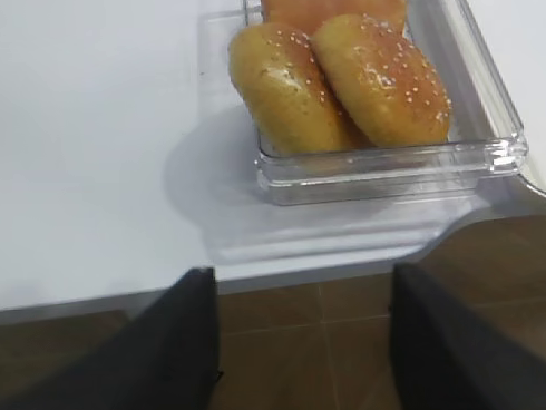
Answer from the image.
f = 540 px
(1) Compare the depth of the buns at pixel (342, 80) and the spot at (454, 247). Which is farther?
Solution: the spot at (454, 247)
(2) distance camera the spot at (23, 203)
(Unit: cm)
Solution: 31.8 centimeters
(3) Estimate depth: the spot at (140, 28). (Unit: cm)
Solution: 39.6 centimeters
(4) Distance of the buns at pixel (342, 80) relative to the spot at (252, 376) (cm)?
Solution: 92.9 centimeters
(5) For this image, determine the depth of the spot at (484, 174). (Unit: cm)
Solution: 27.6 centimeters
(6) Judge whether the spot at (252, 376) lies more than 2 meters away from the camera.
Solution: no
